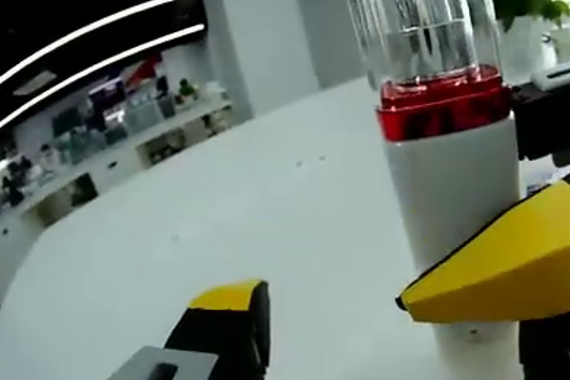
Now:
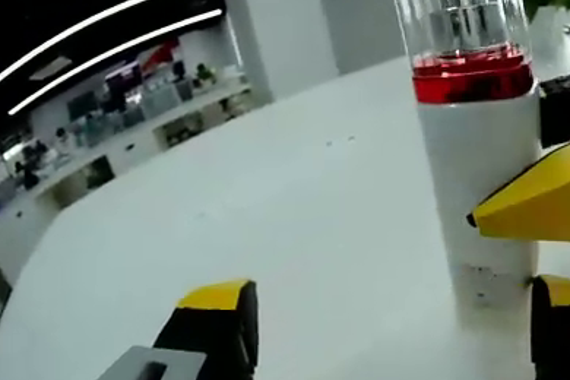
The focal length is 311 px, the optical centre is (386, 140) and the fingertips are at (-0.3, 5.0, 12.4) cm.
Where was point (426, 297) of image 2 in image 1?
[397, 323]
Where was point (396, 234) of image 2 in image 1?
[366, 257]
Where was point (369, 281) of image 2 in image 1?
[339, 305]
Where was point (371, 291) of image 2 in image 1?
[342, 315]
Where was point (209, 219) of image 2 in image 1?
[186, 239]
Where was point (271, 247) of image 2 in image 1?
[249, 266]
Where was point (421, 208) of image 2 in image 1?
[391, 230]
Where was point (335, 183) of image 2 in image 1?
[307, 203]
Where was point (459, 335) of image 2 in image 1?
[439, 365]
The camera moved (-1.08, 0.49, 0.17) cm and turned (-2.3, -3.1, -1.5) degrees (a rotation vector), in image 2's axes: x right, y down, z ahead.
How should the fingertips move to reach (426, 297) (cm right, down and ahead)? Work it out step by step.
Match in image 1: (397, 323)
Lens distortion: too large to triangulate
Depth by eye: about 16.0 cm
Right of the camera: about 2.2 cm
Down from the camera: about 8.9 cm
From the fingertips = (right, down, depth) - fingertips = (2.2, 8.9, 16.0) - (-0.3, 5.0, 12.4) = (2.5, 3.9, 3.6) cm
Between the fingers? no
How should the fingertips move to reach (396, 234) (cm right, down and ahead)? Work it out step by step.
Match in image 1: (366, 257)
Lens distortion: too large to triangulate
Depth by eye: about 22.0 cm
Right of the camera: about 0.8 cm
Down from the camera: about 6.8 cm
From the fingertips = (right, down, depth) - fingertips = (0.8, 6.8, 22.0) - (-0.3, 5.0, 12.4) = (1.1, 1.8, 9.6) cm
Between the fingers? no
